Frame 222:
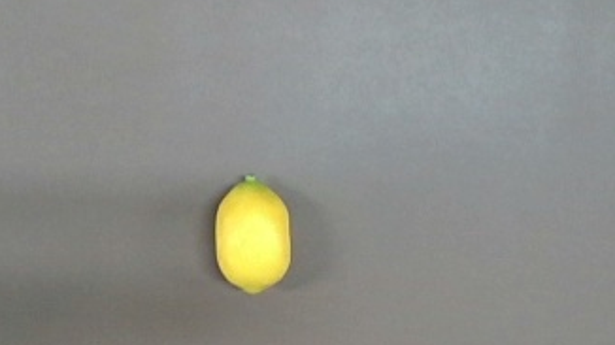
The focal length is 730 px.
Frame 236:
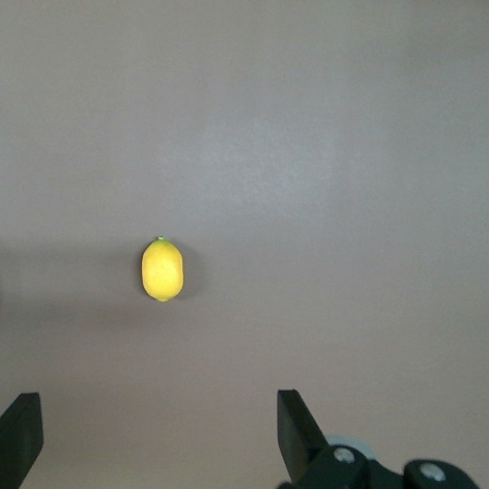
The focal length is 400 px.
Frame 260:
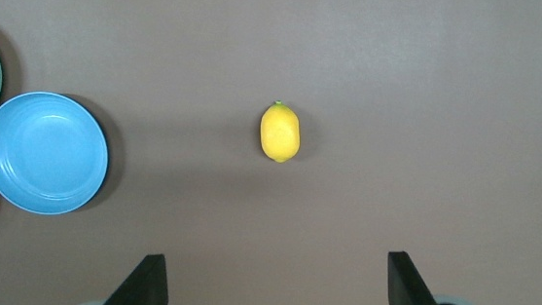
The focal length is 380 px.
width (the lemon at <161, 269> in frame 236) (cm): 5.9
